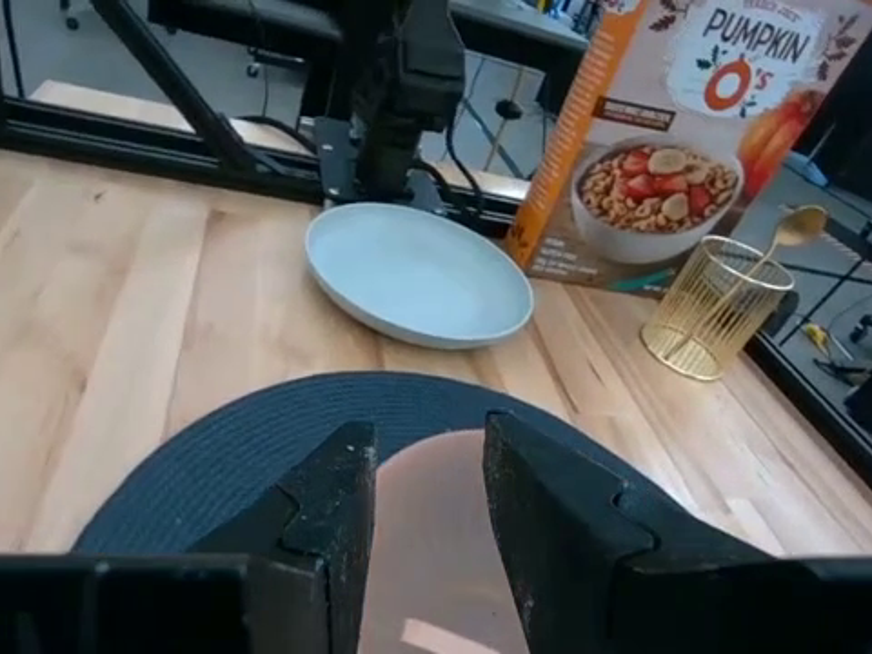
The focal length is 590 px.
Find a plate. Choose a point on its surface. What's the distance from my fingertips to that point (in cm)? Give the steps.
Where the fingertips would meet: at (434, 429), depth ≈ 10.9 cm
Plate: at (415, 275), depth ≈ 52.0 cm
Forward = object depth - fingertip depth = 52.0 - 10.9 = 41.1 cm
Right of the fingertips ≈ 2.3 cm
Down from the fingertips ≈ -6.6 cm
Straight-line distance = √(forward² + right² + down²) = √(41.1² + 2.3² + (-6.6)²) = 41.7 cm
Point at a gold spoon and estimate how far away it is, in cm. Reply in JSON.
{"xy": [803, 226], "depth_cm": 50.1}
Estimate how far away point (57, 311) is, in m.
0.374
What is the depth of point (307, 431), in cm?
34.6
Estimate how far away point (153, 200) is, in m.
0.511
